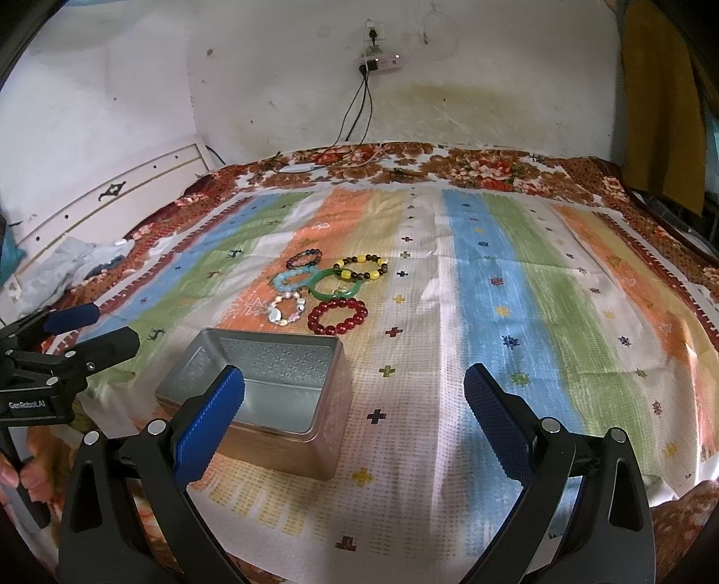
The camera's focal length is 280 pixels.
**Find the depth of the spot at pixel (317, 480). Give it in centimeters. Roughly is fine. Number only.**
17

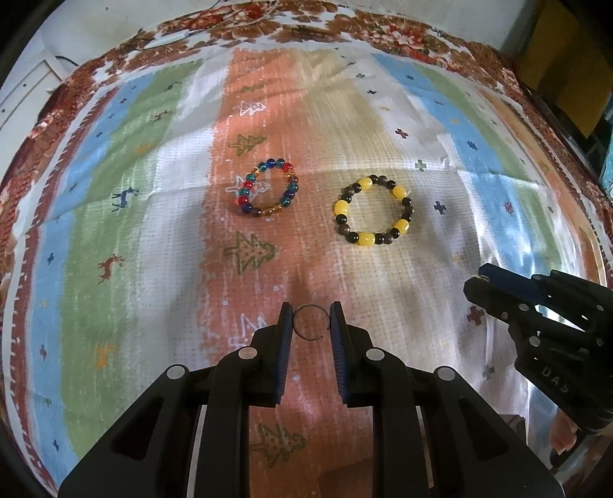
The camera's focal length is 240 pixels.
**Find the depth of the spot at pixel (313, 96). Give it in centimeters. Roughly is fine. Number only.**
28

